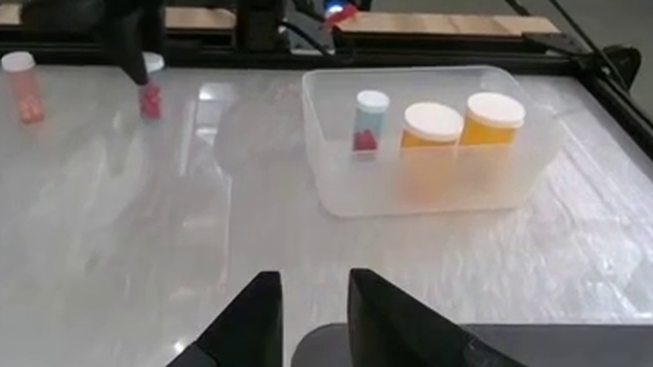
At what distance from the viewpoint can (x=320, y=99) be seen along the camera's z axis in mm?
492

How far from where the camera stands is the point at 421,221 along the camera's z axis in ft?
1.422

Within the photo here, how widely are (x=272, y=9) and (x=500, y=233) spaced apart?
1.104 ft

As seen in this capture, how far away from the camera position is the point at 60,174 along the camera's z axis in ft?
1.452

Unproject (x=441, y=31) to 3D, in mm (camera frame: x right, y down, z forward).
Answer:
(140, -187, 713)

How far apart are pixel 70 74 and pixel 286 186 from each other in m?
0.295

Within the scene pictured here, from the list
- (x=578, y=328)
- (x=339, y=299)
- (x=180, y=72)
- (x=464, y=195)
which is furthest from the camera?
(x=180, y=72)

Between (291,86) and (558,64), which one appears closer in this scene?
(291,86)

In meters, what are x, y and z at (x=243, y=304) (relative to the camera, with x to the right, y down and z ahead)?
(-0.014, 0.020, 0.090)

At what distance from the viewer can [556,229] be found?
1.432ft

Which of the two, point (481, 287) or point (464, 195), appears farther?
point (464, 195)

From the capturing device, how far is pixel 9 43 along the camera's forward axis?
1.964 ft

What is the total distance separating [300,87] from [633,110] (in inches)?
12.89

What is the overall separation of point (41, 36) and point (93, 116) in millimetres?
177

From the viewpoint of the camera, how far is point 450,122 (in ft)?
1.399

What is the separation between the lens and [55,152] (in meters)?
0.466

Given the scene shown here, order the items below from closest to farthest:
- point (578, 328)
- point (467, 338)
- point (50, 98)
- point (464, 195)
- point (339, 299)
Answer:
point (467, 338) → point (578, 328) → point (339, 299) → point (464, 195) → point (50, 98)

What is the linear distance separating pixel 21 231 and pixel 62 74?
250mm

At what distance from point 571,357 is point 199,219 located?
26.1 centimetres

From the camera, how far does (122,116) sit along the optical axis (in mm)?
518

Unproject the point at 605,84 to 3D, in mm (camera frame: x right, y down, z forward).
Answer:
(290, -103, 619)

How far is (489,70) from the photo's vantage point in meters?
0.513

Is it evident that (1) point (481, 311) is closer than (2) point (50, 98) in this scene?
Yes
